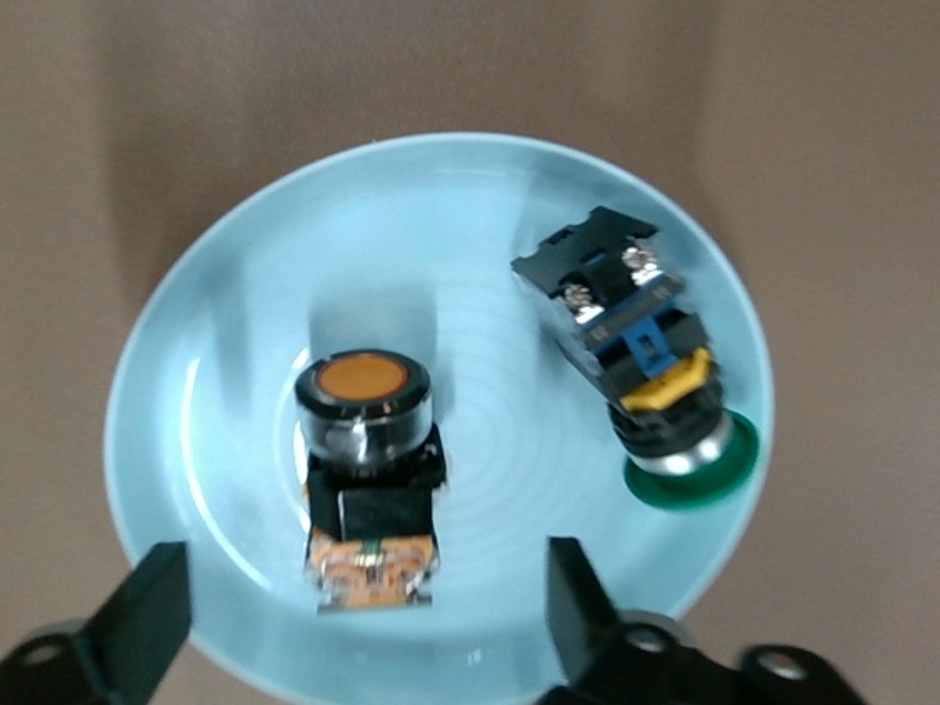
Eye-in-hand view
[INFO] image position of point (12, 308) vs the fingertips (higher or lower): Higher.
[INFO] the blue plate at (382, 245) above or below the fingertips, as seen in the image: Above.
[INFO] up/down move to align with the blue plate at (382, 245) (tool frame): Up: 79 millimeters.
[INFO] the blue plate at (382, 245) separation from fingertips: 81 millimeters.
